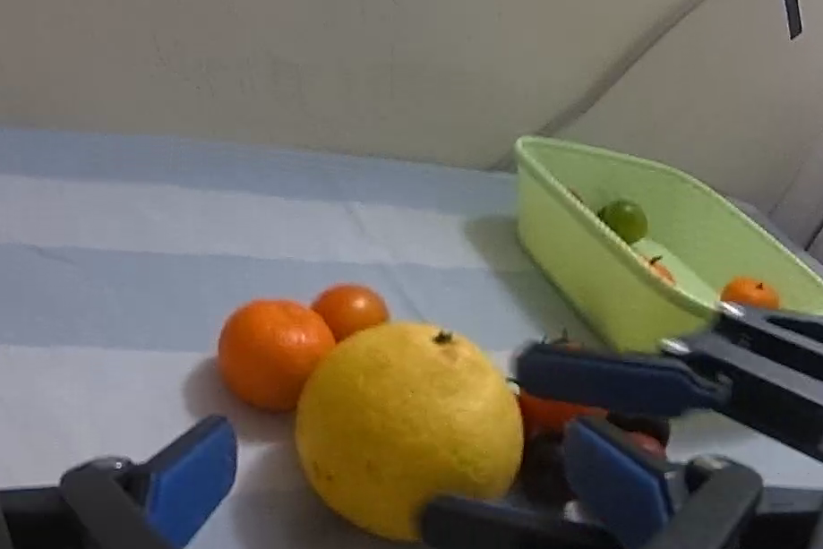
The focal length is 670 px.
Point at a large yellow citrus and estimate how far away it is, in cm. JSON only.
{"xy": [406, 414], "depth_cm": 16.4}
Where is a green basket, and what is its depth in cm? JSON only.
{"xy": [705, 240], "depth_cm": 43.0}
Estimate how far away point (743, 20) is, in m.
0.497
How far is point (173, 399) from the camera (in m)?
0.205
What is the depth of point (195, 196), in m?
0.314
